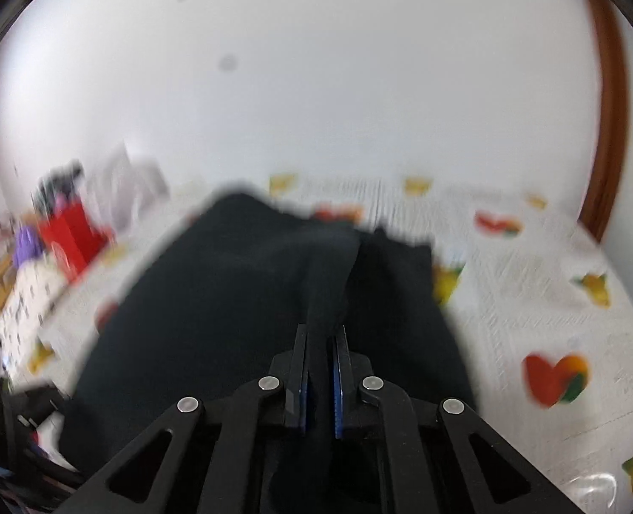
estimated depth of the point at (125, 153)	47.7 cm.
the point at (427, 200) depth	37.3 cm.
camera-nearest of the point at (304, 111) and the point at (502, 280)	The point at (502, 280).
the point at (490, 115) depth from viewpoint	32.0 cm.
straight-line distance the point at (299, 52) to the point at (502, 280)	44.6 cm.
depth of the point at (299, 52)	34.2 cm.
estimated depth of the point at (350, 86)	36.5 cm.
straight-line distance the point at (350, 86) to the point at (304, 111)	9.3 cm.
